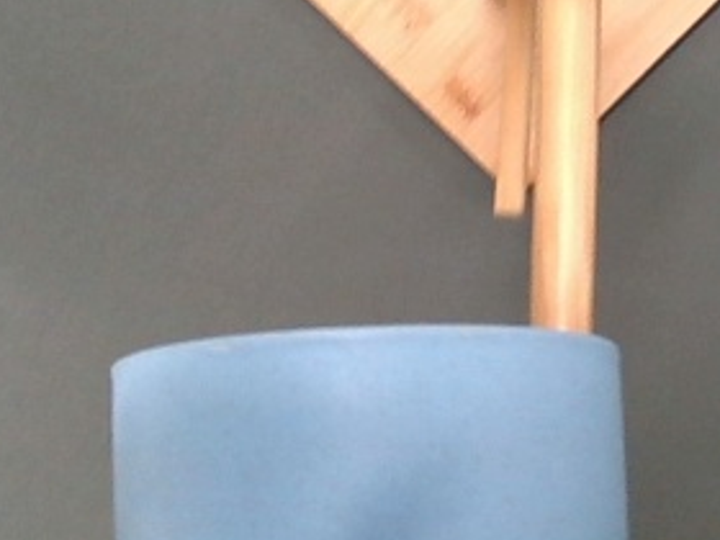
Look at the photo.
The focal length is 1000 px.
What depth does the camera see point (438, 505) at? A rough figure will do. Approximately 5 inches.
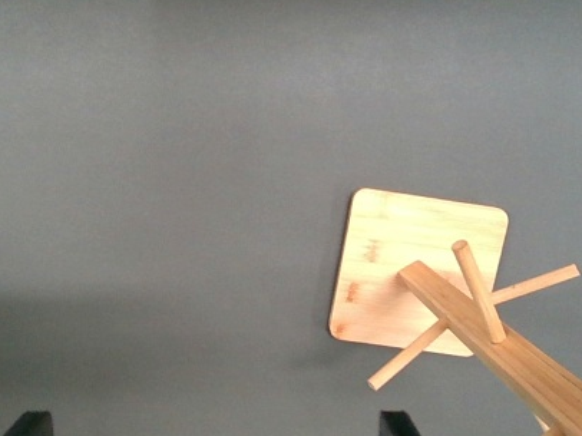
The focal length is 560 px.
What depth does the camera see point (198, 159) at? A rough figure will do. Approximately 22 inches.
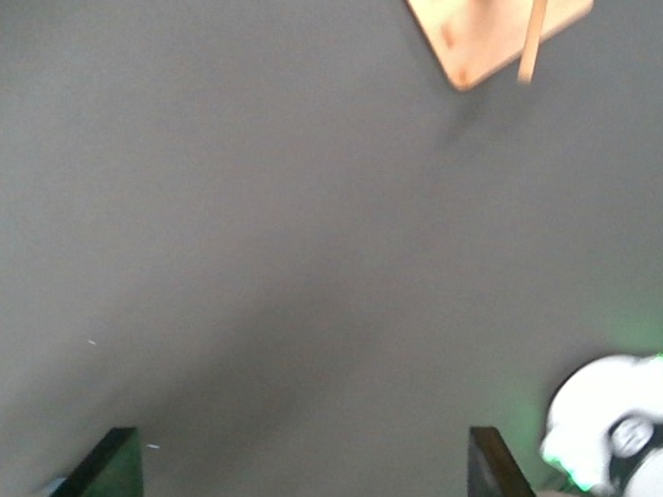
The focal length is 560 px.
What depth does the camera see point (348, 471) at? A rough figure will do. Approximately 28 inches.
